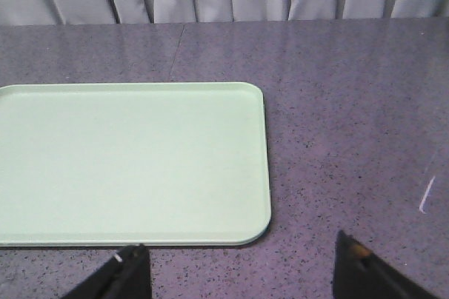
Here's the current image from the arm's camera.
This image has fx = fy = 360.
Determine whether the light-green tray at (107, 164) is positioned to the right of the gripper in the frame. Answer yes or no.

No

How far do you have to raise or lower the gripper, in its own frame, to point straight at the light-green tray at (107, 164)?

Down by 66 millimetres

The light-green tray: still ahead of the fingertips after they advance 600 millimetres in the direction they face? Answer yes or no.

No

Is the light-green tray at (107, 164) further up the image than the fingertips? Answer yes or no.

Yes

